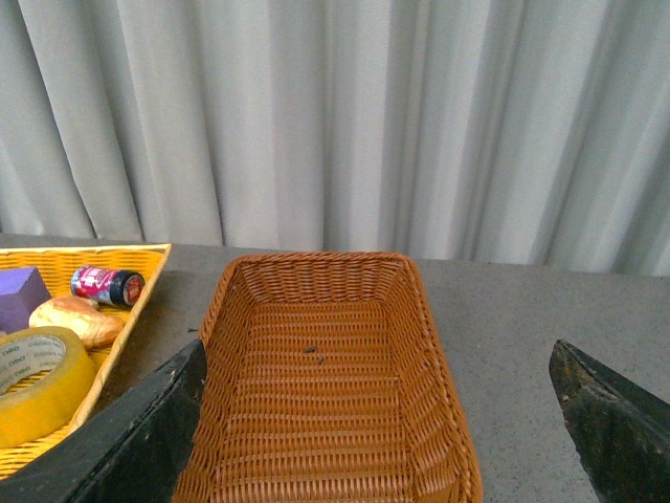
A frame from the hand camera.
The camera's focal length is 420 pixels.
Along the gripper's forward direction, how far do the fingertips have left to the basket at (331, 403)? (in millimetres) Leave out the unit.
209

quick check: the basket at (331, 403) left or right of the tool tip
left

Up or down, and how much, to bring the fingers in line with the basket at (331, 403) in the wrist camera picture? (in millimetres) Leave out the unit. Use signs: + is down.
264

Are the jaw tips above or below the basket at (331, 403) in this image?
above

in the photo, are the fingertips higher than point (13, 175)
no

